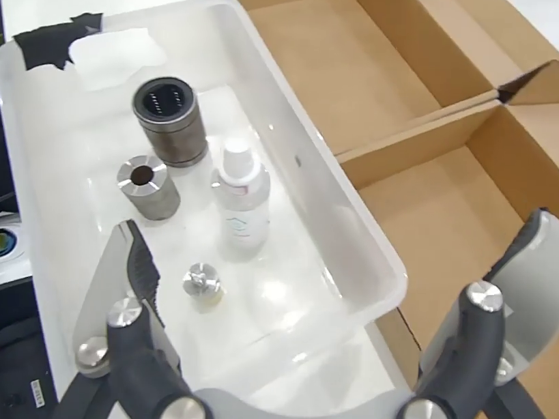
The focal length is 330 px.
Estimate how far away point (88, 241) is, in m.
0.273
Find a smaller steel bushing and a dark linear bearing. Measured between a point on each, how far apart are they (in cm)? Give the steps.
Smaller steel bushing: pixel (148, 186), depth ≈ 25.3 cm
Dark linear bearing: pixel (170, 123), depth ≈ 25.8 cm
Difference across the image ≈ 5.3 cm
Depth difference = 25.8 − 25.3 = 0.5 cm
Total distance = √(difference across the image² + depth difference²) = √(5.3² + 0.5²) = 5.3 cm
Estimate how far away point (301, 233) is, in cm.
30.6
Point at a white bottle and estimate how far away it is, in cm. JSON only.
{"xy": [241, 200], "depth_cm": 20.7}
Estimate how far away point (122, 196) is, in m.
0.295
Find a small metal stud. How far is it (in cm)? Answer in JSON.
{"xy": [203, 285], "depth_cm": 23.3}
